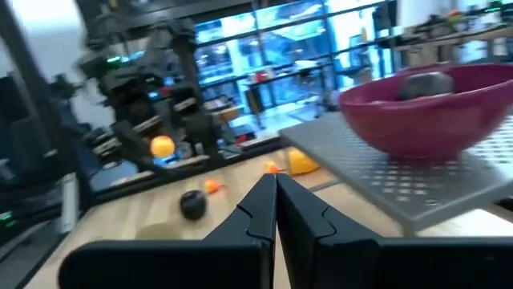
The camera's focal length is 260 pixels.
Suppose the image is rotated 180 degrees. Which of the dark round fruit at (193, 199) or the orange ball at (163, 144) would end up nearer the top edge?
The dark round fruit
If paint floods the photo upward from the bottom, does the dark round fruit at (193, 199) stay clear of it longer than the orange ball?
No
